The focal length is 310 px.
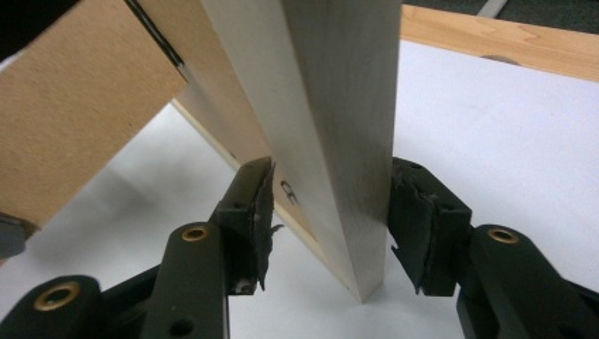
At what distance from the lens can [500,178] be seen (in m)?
0.20

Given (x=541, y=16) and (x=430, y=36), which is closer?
(x=430, y=36)

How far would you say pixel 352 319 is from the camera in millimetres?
165

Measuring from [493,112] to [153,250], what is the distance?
266 millimetres

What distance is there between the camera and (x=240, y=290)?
76mm

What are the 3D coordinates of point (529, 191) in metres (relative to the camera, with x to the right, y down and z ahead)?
(0.143, 0.014, 0.190)

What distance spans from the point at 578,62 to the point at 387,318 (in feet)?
0.93

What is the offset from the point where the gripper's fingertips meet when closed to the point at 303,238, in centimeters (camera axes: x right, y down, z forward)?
(-0.6, 3.7, 8.3)

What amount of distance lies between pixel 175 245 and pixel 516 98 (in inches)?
10.46

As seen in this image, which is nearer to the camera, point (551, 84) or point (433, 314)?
point (433, 314)

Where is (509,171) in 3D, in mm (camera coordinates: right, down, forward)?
(138, 2, 200)

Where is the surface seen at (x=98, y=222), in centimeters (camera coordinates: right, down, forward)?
(-15.3, 4.1, 23.2)

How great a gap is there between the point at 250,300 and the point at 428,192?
0.14 meters

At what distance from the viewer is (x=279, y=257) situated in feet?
0.63

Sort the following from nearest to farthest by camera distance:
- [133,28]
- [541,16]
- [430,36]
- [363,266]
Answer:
[363,266], [133,28], [430,36], [541,16]

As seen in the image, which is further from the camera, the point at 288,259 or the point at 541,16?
the point at 541,16

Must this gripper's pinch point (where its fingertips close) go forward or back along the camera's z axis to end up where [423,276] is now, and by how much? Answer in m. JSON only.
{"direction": "back", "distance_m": 0.035}

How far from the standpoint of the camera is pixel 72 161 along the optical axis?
0.517ft

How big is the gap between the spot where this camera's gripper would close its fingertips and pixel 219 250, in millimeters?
57

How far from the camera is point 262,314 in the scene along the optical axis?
0.17 m

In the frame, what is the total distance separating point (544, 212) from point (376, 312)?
11.7 centimetres

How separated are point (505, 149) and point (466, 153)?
0.082 feet

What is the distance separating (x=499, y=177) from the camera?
0.651 feet

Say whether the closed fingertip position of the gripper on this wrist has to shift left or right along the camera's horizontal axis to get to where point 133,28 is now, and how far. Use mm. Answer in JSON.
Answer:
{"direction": "left", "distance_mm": 87}

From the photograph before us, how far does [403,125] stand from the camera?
23.7 centimetres

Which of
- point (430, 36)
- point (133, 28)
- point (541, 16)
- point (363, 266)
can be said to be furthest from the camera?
point (541, 16)

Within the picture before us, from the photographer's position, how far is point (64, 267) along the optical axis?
21.4 cm
